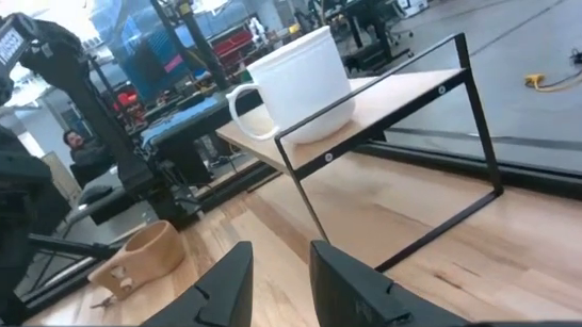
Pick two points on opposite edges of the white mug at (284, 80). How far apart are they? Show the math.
Real size ~ 6.5 cm
Edges: (270, 54), (305, 117)
Size in pixels = sqrt((305 - 270)**2 + (117 - 54)**2) = 72 px
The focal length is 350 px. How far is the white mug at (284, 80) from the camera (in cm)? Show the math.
Depth = focal length * real size / size in pixels = 350 * 6.5 / 72 = 31.6 cm
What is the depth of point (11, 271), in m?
0.265
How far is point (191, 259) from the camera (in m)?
0.581
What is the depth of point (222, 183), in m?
0.786
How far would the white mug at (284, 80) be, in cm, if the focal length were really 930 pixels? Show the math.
Depth = focal length * real size / size in pixels = 930 * 6.5 / 72 = 84.0 cm
